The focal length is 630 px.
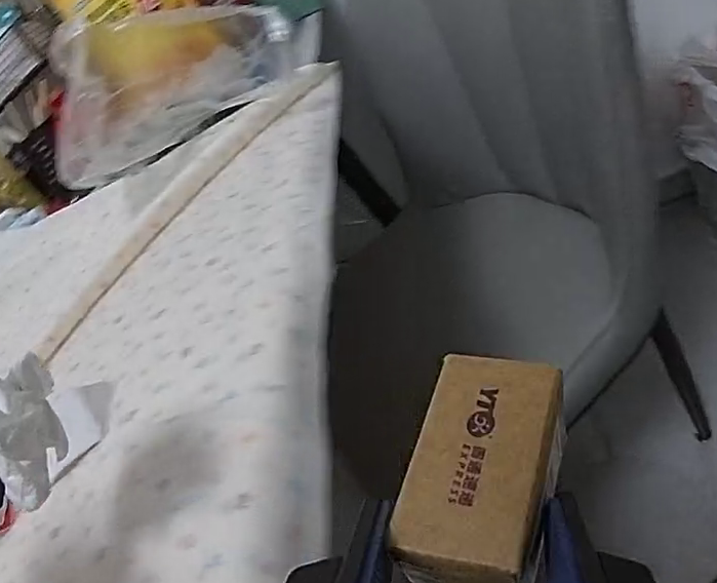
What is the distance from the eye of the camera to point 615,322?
22.99 inches

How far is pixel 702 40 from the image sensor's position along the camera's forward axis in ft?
3.152

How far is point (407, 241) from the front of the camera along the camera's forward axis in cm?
86.7

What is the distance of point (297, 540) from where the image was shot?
0.229m

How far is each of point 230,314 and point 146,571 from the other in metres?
0.149

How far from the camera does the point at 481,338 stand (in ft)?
2.178

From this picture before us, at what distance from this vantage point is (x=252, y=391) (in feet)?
0.930

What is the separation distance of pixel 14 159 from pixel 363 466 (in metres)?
0.796

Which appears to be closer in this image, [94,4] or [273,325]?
[273,325]

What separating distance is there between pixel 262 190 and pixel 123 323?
0.451 ft

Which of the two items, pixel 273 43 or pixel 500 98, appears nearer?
pixel 273 43

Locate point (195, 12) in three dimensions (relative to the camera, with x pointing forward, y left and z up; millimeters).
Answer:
(572, 170, 276)

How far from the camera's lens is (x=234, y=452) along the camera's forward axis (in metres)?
0.260

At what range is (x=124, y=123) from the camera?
0.530 m

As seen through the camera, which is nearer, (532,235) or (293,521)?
(293,521)

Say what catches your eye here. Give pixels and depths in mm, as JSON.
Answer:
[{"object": "grey chair", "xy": [517, 139], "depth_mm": 761}]

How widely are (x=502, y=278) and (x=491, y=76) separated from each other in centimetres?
25.1

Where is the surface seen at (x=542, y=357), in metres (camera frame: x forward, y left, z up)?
(0.596, -0.179, -0.064)
